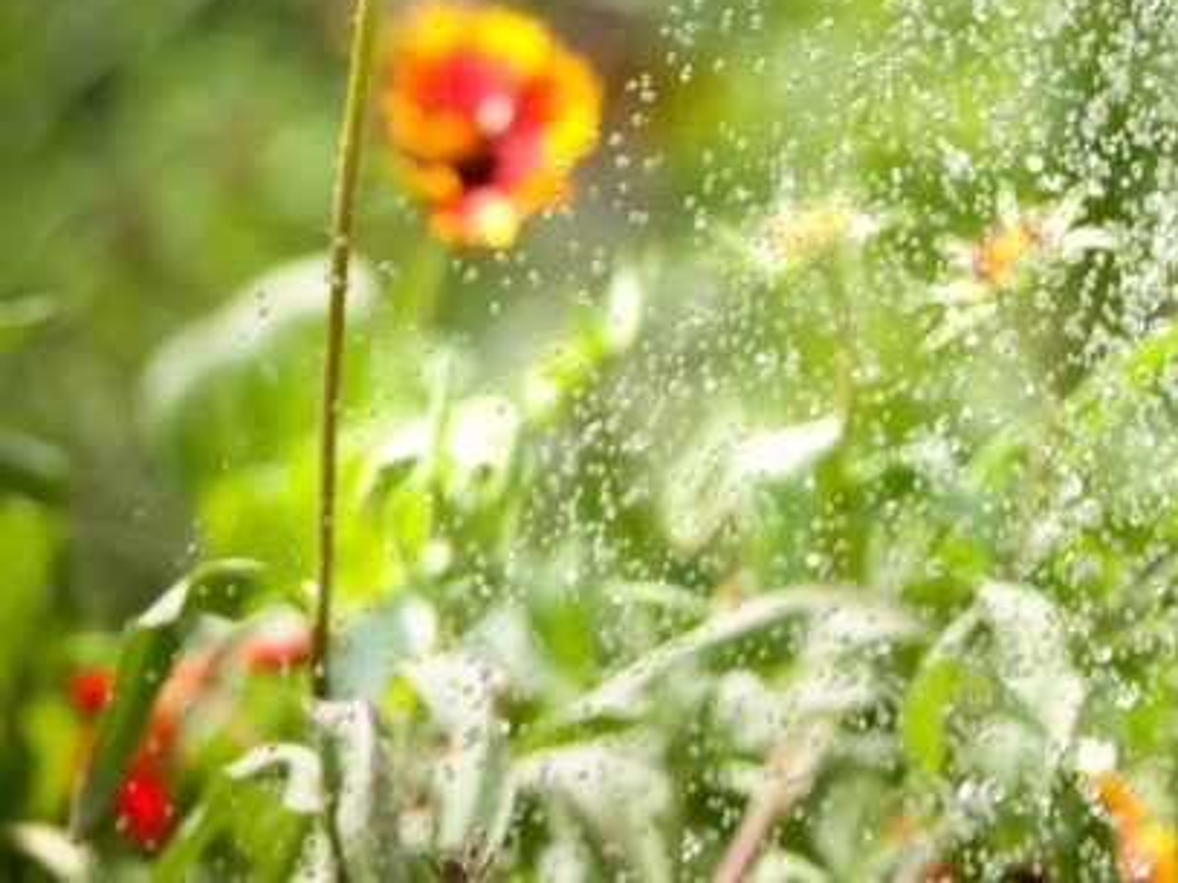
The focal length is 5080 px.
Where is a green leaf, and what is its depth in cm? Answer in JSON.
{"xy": [710, 647], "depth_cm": 97.2}
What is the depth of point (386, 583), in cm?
104.4
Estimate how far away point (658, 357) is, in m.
1.096
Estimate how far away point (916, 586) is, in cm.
98.7
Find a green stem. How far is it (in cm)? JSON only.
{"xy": [348, 183], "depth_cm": 94.5}
